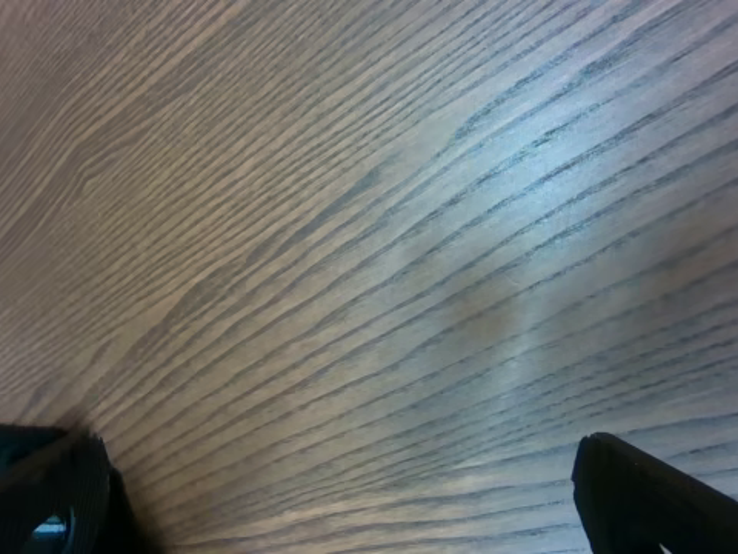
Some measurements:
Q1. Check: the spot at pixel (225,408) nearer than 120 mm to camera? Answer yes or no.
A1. No

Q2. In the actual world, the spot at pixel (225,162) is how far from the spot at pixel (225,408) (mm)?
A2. 121 mm

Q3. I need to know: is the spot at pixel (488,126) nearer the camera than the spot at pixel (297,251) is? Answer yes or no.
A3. Yes

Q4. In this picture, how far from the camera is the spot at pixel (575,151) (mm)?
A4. 168 mm

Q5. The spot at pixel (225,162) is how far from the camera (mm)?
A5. 226 mm

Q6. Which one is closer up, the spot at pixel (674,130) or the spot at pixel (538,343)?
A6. The spot at pixel (674,130)

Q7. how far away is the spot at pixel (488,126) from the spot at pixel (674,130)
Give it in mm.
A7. 56 mm

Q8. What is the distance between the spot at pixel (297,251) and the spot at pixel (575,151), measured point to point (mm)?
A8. 115 mm

